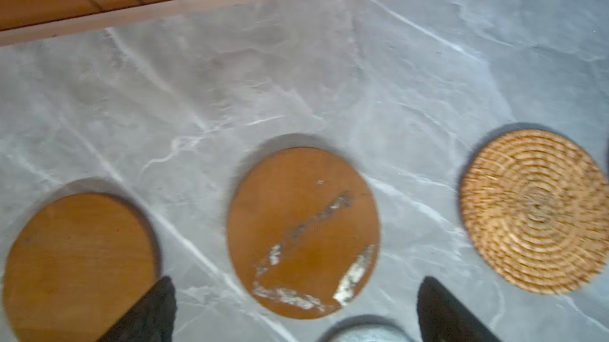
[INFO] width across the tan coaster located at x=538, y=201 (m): 0.11
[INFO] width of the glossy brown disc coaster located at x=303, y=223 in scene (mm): 107
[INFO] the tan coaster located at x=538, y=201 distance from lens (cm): 21
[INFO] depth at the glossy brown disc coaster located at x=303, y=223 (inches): 8
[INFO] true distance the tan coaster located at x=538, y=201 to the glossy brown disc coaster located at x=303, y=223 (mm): 169
